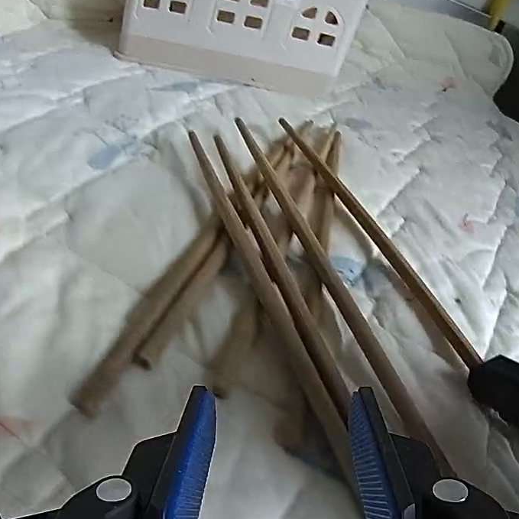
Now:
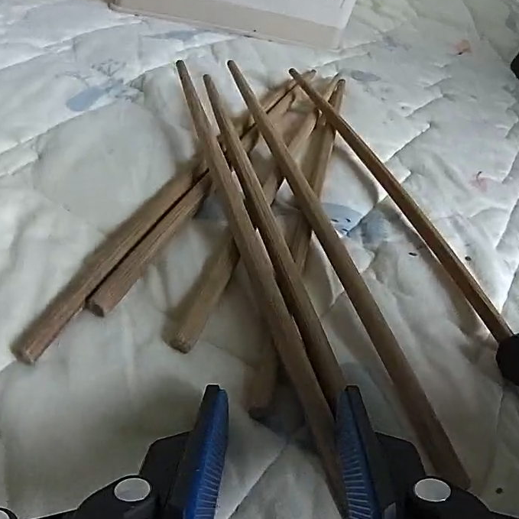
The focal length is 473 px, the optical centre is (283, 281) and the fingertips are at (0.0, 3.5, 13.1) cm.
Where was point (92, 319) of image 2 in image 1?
[141, 373]
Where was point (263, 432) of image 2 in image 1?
[294, 461]
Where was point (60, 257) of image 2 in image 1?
[104, 316]
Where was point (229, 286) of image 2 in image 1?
[257, 338]
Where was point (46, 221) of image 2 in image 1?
[86, 281]
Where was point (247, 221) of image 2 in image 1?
[263, 273]
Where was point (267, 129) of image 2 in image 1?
[276, 185]
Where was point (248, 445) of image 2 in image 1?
[283, 471]
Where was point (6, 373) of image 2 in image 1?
[67, 423]
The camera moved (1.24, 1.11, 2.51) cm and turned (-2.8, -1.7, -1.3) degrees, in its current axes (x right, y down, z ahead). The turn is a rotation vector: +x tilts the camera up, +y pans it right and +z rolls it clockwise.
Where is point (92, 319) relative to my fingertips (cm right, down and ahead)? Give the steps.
In image 1: (141, 373)
Lens distortion: large, but it has little effect on this depth
Without the rotation = (141, 373) rotated by (2.8, 1.7, 1.3) degrees = (155, 346)
Shift in x = 155 - 92 = 63 px
Pixels from centre = 155 - 283 = -128 px
Depth = (focal length · move right - pixels from centre · move ahead) / shift = (473 · 1.24 - (-128) · 2.51) / 63 = (586.52 - (-321.28)) / 63 = 907.8 / 63 = 14.4 cm
Right of the camera ≈ -6.2 cm
Down from the camera ≈ 1.2 cm
From the fingertips = (right, down, depth) - fingertips = (-6.2, 1.2, 14.4) - (0.0, 3.5, 13.1) = (-6.2, -2.3, 1.3) cm
Is that point where the fingertips would close? no
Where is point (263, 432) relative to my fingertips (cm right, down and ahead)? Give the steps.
In image 1: (294, 461)
Lens distortion: small
Without the rotation = (294, 461) rotated by (2.8, 1.7, 1.3) degrees = (304, 436)
Shift in x = 304 - 263 = 41 px
Pixels from centre = 304 - 283 = 21 px
Depth = (focal length · move right - pixels from centre · move ahead) / shift = (473 · 1.24 - 21 · 2.51) / 41 = (586.52 - 52.71) / 41 = 533.81 / 41 = 13.0 cm
Right of the camera ≈ -0.6 cm
Down from the camera ≈ 4.3 cm
From the fingertips = (right, down, depth) - fingertips = (-0.6, 4.3, 13.0) - (0.0, 3.5, 13.1) = (-0.6, 0.8, -0.1) cm
Is that point where the fingertips would close? yes
